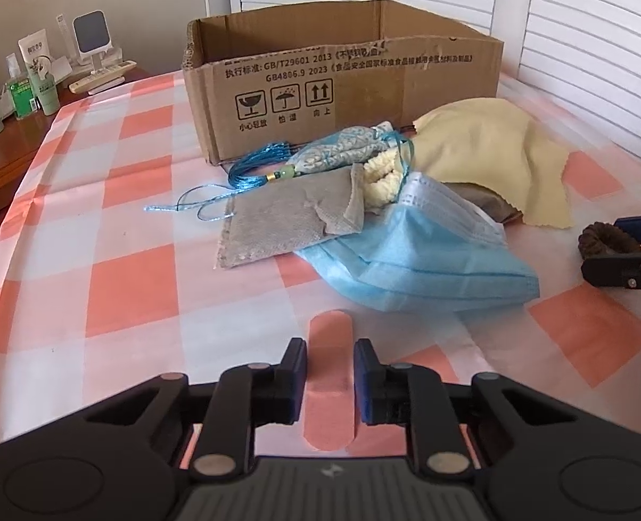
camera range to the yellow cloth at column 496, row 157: 229 millimeters
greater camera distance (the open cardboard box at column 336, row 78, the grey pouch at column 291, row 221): The open cardboard box
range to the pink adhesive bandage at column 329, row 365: 153 millimeters
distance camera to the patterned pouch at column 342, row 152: 236 millimeters
